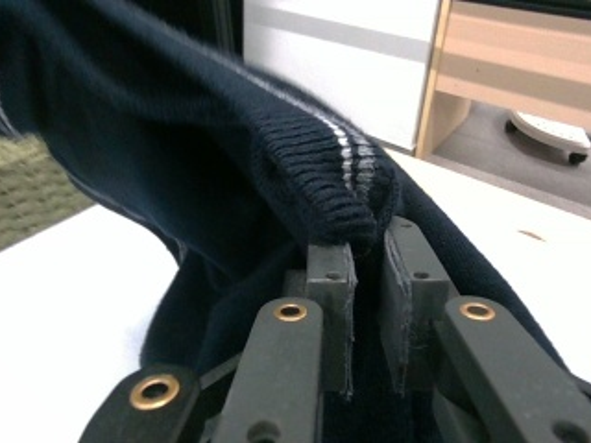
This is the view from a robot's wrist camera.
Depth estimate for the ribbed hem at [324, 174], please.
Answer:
92 millimeters
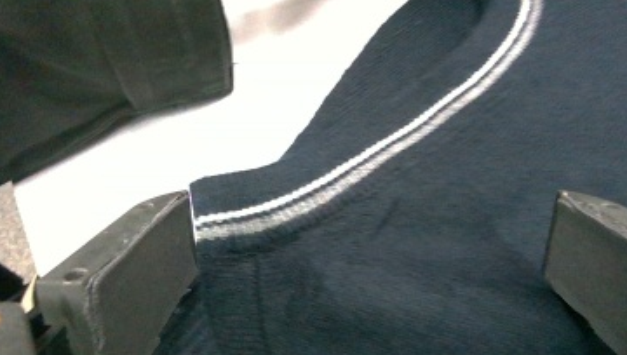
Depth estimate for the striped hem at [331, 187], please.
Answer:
118 millimeters
